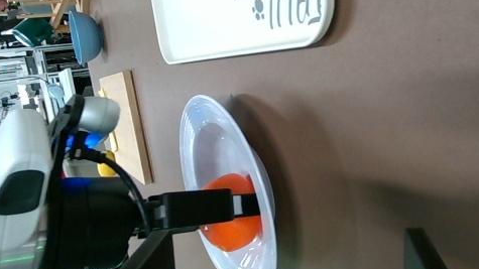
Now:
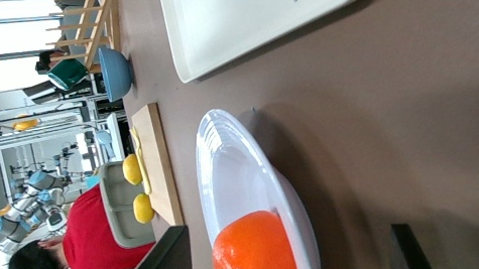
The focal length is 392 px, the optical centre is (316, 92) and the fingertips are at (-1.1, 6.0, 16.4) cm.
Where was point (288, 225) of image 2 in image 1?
[257, 183]
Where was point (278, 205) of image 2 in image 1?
[250, 170]
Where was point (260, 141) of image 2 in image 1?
[238, 122]
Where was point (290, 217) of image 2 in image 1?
[259, 178]
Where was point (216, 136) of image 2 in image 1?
[200, 115]
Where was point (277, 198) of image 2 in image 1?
[250, 166]
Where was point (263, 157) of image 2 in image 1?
[241, 136]
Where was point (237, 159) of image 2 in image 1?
[215, 134]
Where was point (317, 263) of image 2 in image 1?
[274, 212]
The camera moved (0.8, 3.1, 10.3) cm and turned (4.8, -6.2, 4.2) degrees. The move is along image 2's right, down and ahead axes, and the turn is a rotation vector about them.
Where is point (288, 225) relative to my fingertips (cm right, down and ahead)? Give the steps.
In image 1: (257, 183)
Lens distortion: small
Corrected for the turn = (257, 183) rotated by (-4.8, 6.2, -4.2) degrees = (307, 220)
Shift in x = 307 - 288 = 19 px
Pixels from centre = 307 - 316 = -9 px
Depth = (focal length * move right - pixels from centre * move ahead) / shift = (392 * 0.8 - (-9) * 10.3) / 19 = (313.6 - (-92.7)) / 19 = 406.3 / 19 = 21.4 cm
Right of the camera = (x - centre x) * depth / focal length = (288 - 316) * 21.4 / 392 = -1.5 cm
Down from the camera = (y - centre y) * depth / focal length = (225 - 92) * 21.4 / 392 = 7.3 cm
From the fingertips = (right, down, depth) - fingertips = (-1.5, 7.3, 21.4) - (-1.1, 6.0, 16.4) = (-0.4, 1.3, 5.0) cm
Would the fingertips close on that exact spot? no
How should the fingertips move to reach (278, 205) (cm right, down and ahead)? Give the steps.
In image 1: (250, 170)
Lens distortion: small
Corrected for the turn = (250, 170) rotated by (-4.8, 6.2, -4.2) degrees = (299, 207)
Shift in x = 299 - 278 = 21 px
Pixels from centre = 299 - 316 = -17 px
Depth = (focal length * move right - pixels from centre * move ahead) / shift = (392 * 0.8 - (-17) * 10.3) / 21 = (313.6 - (-175.1)) / 21 = 488.7 / 21 = 23.3 cm
Right of the camera = (x - centre x) * depth / focal length = (278 - 316) * 23.3 / 392 = -2.3 cm
Down from the camera = (y - centre y) * depth / focal length = (205 - 92) * 23.3 / 392 = 6.7 cm
From the fingertips = (right, down, depth) - fingertips = (-2.3, 6.7, 23.3) - (-1.1, 6.0, 16.4) = (-1.2, 0.7, 6.9) cm
Would the fingertips close on that exact spot? no
